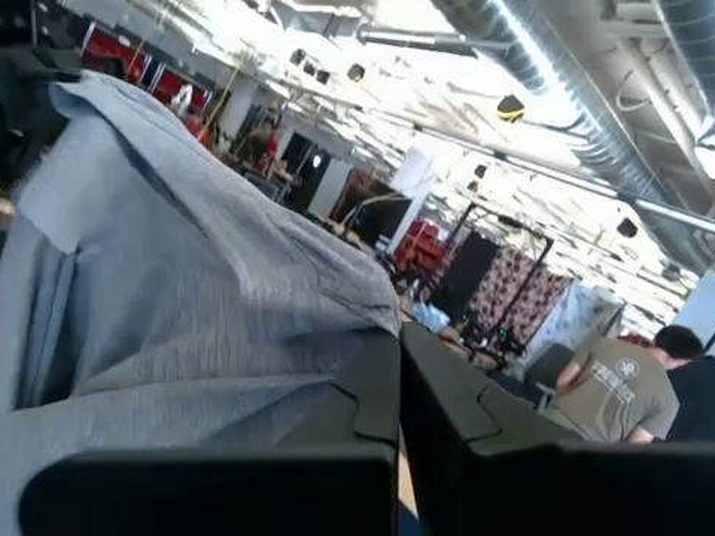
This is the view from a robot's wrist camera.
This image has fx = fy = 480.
Prompt: how far away is the point at 285,158 from the camera in this shot
A. 2.42 meters
B. 0.57 meters
C. 4.98 meters
D. 1.18 meters
Response: C.

Prompt: how far away is the point at 525,84 from the camera in this shot
A. 7.69 meters
B. 1.77 meters
C. 16.03 meters
D. 3.69 meters
Response: D.

Prompt: how far away is the point at 654,88 from the camera in this shot
A. 6.98 meters
B. 3.40 meters
Response: B.

Prompt: how far away is the point at 356,155 from the camera in this shot
A. 7.97 meters
B. 5.01 meters
Response: B.

Prompt: how far away is the point at 364,148 from the camera in this shot
A. 1.96 meters
B. 5.04 meters
C. 3.14 meters
D. 1.22 meters
Response: B.

Prompt: how far away is the point at 270,51 from the camera in this shot
A. 3.37 meters
B. 2.28 meters
C. 4.98 meters
D. 7.35 meters
Response: C.

